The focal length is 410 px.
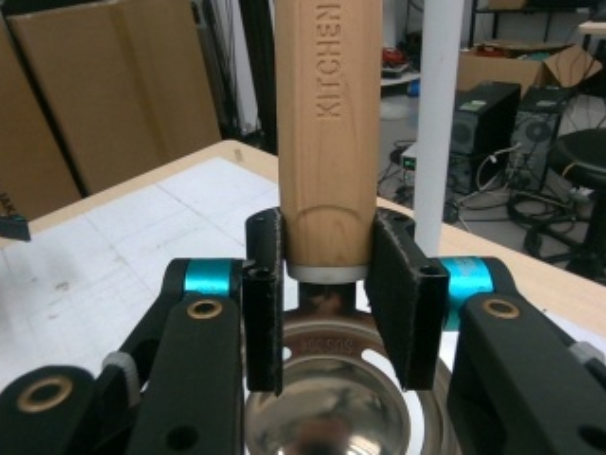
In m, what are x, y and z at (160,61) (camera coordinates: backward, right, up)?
(-1.875, -0.665, 0.770)

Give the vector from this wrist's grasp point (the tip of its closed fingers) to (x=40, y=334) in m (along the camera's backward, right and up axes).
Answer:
(-0.323, -0.291, -0.111)

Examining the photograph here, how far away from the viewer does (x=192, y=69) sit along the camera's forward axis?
199.2cm

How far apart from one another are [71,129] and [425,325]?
198.5 cm

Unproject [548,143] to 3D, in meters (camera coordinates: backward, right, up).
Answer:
(-1.582, 0.919, 0.317)

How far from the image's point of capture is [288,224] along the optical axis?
105mm

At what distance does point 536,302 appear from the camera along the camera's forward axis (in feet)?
1.294

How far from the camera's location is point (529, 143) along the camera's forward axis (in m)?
1.616

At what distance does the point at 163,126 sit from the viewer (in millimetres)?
1983

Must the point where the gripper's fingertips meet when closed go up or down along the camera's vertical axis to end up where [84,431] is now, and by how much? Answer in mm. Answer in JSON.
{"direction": "down", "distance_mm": 18}

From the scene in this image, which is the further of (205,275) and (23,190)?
(23,190)

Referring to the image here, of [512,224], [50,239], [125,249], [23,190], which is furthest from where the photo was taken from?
[23,190]

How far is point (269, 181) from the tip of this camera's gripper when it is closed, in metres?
0.573

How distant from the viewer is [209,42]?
6.753 feet

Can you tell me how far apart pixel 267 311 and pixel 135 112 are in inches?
80.00

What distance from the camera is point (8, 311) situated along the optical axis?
0.475m

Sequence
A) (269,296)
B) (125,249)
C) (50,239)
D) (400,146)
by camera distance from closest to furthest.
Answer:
(269,296)
(125,249)
(50,239)
(400,146)

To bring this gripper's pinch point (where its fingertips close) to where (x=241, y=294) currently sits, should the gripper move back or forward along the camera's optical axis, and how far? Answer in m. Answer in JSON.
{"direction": "back", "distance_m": 0.036}

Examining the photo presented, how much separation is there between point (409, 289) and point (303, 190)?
36 mm

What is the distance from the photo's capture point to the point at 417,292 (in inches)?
2.95

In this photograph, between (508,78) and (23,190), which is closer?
(23,190)

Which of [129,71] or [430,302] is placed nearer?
[430,302]

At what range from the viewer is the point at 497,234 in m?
1.588

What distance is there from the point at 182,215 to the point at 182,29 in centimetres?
161.8

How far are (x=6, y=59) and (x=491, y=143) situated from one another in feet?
6.443

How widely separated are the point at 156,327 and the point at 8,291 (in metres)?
0.568

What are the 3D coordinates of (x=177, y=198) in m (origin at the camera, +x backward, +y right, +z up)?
(-0.666, -0.207, 0.048)
